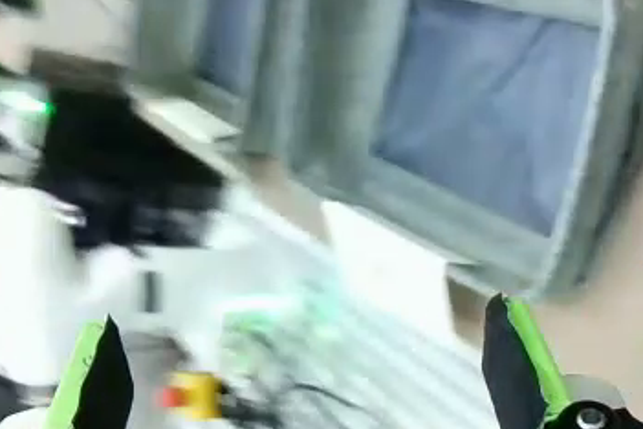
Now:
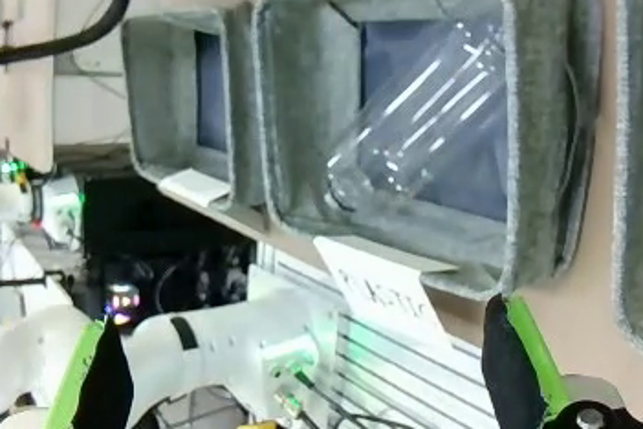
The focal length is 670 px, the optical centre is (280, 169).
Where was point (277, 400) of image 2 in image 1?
[227, 354]
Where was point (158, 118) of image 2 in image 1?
[163, 40]
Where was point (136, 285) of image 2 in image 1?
[85, 206]
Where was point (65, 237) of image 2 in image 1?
[24, 144]
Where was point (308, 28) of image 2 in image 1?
out of view
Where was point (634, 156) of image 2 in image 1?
out of view
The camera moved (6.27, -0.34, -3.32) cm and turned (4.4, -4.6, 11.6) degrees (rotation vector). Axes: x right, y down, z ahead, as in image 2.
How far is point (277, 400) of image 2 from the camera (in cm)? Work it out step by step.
Match in image 1: (227, 354)
Lens distortion: too large to triangulate
Depth ≈ 93.5 cm
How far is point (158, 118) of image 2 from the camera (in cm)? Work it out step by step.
Match in image 1: (163, 40)
Lens distortion: small
Corrected for the turn = (163, 40) rotated by (-4.4, 4.6, -11.6) degrees = (201, 114)
Disparity in x = 201 - 158 = 43 px
Pixels from centre = 201 - 280 = -79 px
Depth = (focal length · move right - pixels from centre · move ahead) / disparity = (670 · 6.27 - (-79) · (-3.32)) / 43 = (4200.9 - 262.28) / 43 = 3938.62 / 43 = 91.6 cm
